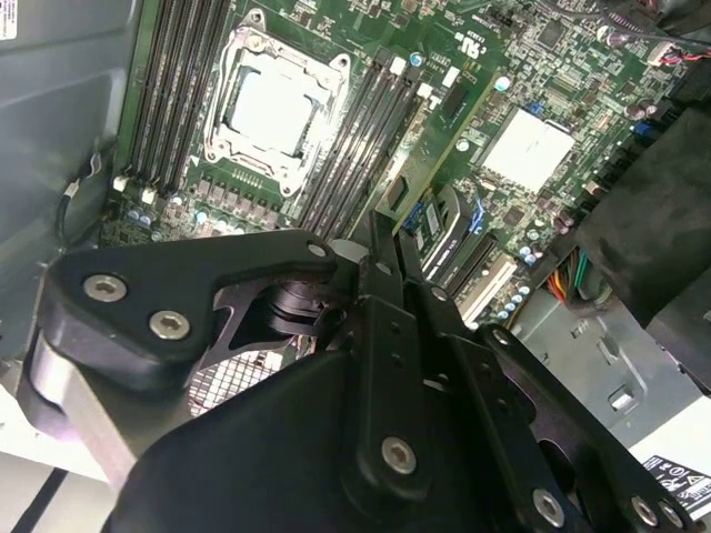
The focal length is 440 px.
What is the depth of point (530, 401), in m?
0.105
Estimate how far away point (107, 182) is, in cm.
31.8
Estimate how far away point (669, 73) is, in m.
0.263
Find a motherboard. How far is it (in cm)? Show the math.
Pixel: (304, 152)
Edges: (129, 81), (603, 187)
Apparent size = √((603 - 129)² + (187 - 81)²) = 486 px
True size ≈ 32.0 cm
Depth = focal length · true size / apparent size = 440 · 32.0 / 486 = 29.0 cm
